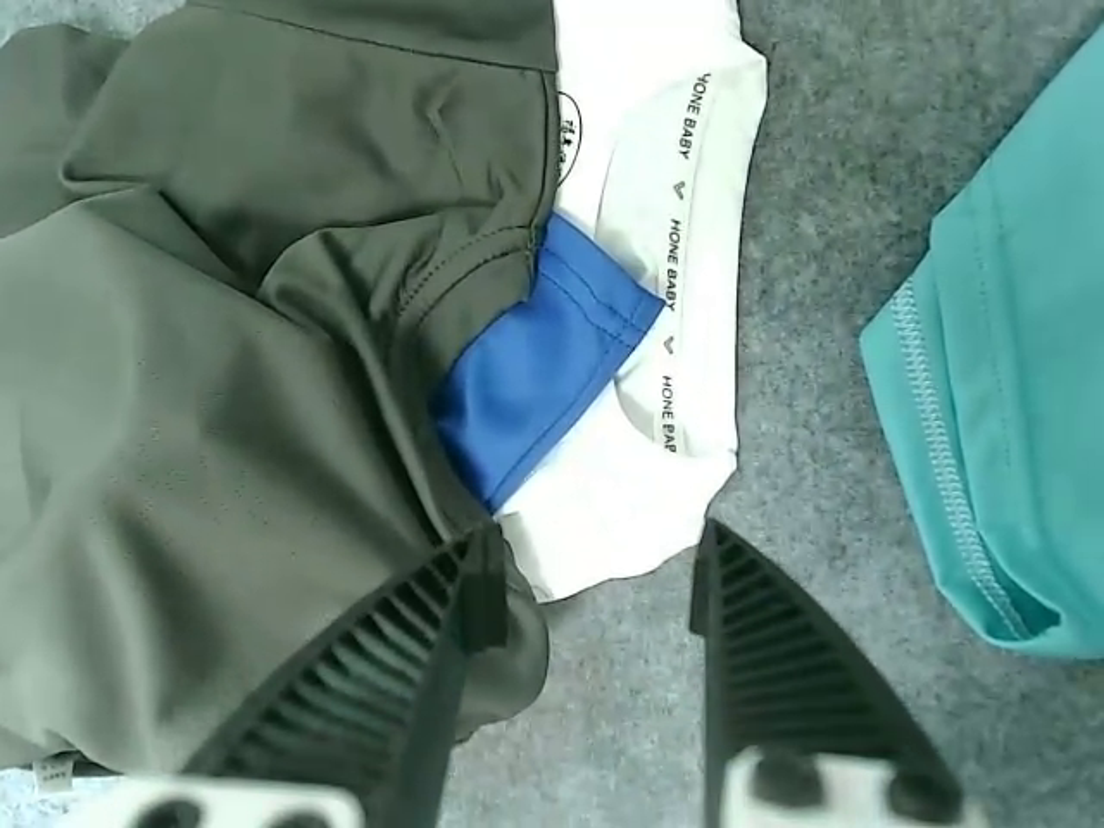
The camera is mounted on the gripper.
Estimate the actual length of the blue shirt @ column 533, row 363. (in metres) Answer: I make the blue shirt @ column 533, row 363 about 0.080 m.
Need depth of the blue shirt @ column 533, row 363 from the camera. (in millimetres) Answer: Its depth is about 244 mm.
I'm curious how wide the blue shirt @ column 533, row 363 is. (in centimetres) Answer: That'd be about 4.2 cm.
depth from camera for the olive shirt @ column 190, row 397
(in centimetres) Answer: The olive shirt @ column 190, row 397 sits about 20.4 cm away.
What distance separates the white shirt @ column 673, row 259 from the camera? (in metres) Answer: I'd say 0.243 m.
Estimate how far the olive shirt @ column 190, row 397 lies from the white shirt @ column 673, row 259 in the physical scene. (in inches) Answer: Roughly 5.7 in.
